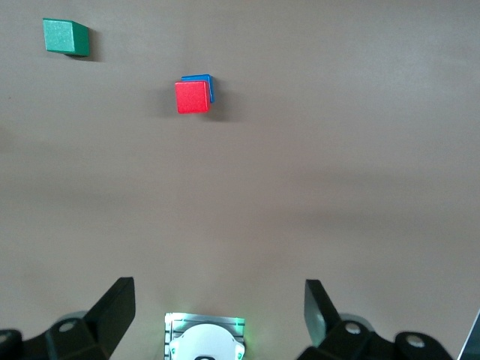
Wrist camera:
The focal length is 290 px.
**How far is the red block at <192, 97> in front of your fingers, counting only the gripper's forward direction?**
approx. 32.2cm

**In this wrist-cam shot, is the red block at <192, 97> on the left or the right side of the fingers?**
left

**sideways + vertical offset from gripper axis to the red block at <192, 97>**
left: 6.6cm, then up: 15.7cm

